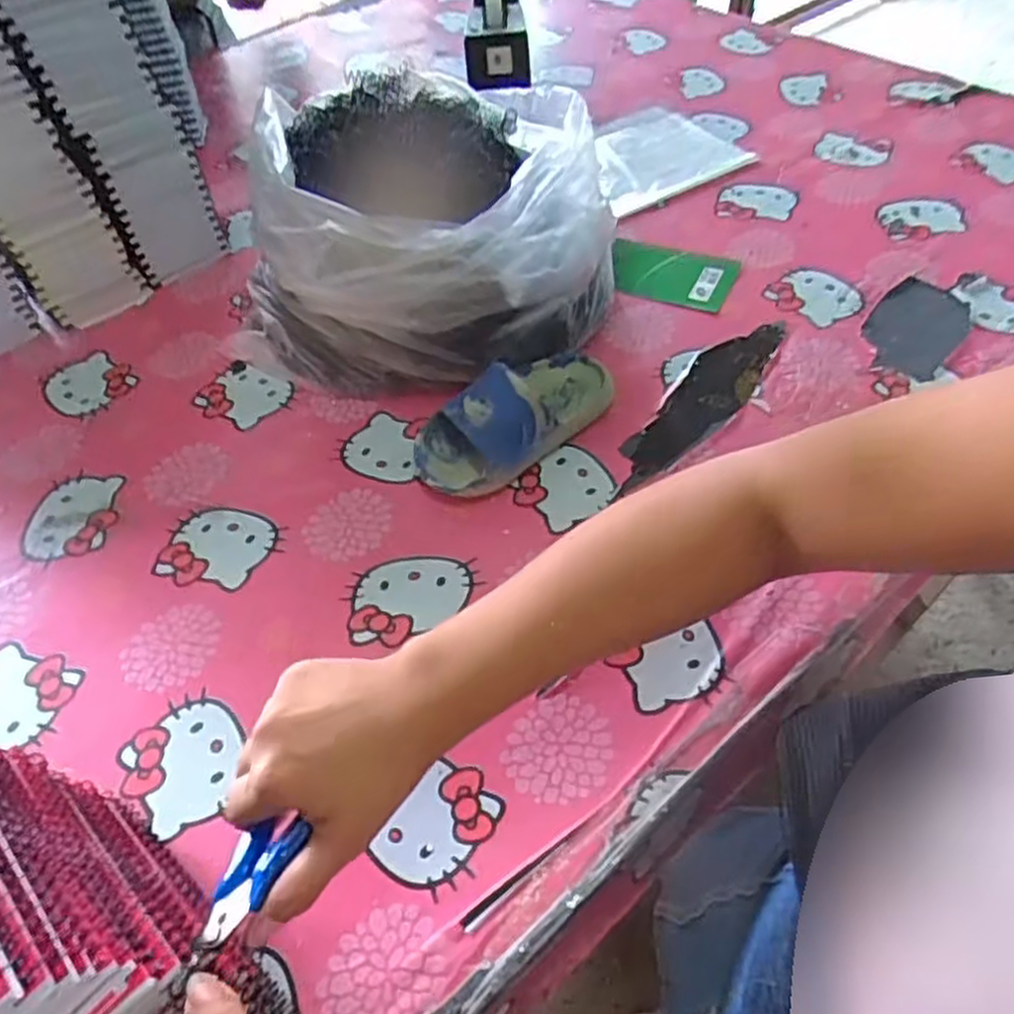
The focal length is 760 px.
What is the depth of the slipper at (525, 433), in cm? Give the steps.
Edges: (422, 482), (593, 359)
Actual size parallel to the image plane ≈ 16.5 cm
Size in pixels = sqrt((593 - 422)^2 + (482 - 359)^2) = 211 px
Distance = focal length * actual size / size in pixels = 760 * 16.5 / 211 = 59.4 cm
